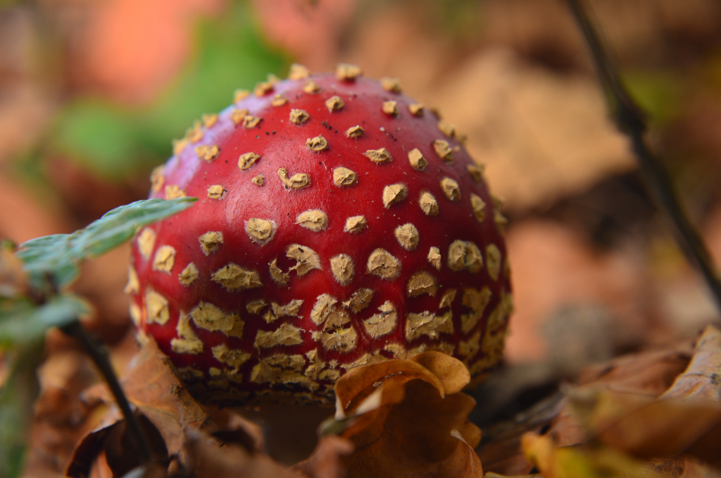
In this photo, of the dark branch located at x=112, y=383 and the fly agaric mushroom located at x=320, y=244, the more distant one is the fly agaric mushroom.
The estimated width of the fly agaric mushroom located at x=320, y=244 is 2.4in.
